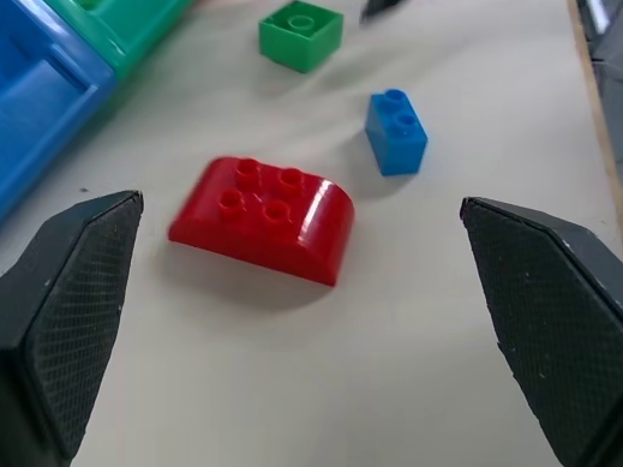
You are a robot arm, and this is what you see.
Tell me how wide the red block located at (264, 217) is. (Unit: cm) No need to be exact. 3
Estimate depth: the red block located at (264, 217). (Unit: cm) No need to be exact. 15
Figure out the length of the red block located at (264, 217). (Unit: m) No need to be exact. 0.06
